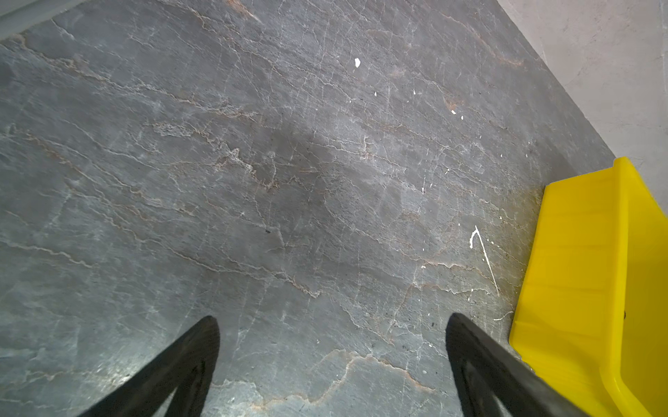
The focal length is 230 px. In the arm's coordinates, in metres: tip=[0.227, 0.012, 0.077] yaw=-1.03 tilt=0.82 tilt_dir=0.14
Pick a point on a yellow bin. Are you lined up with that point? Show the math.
Yellow bin: at (590, 323)
Going straight down, the gripper lands at: (288, 312)
Error right in the image: about 0.228 m
Error up in the image: about -0.013 m
Image right, in the arm's axes = (cos(yaw), sin(yaw)) = (cos(-1.03), sin(-1.03)) = (0.515, -0.857)
Image up, in the arm's axes = (-sin(yaw), cos(yaw)) = (0.857, 0.515)
Move = error right * image right + error up * image up = 0.228 * (0.515, -0.857) + (-0.013) * (0.857, 0.515) = (0.106, -0.202) m
New position = tip + move = (0.227, 0.012) + (0.106, -0.202) = (0.333, -0.190) m
Distance to move = sqrt(0.106^2 + (-0.202)^2) = 0.228 m
Lined up (within 0.02 m)? 0.228 >= 0.02, so no
